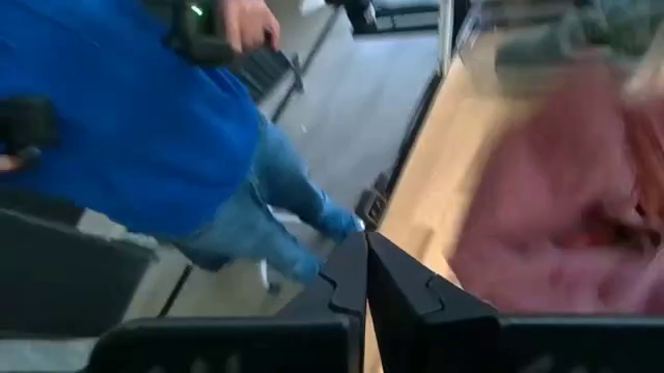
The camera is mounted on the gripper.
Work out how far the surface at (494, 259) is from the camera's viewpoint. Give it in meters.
0.47 m.
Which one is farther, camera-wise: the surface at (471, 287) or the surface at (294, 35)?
The surface at (294, 35).
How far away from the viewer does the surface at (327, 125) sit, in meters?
2.01 m.
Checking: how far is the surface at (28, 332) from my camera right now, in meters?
1.58 m.
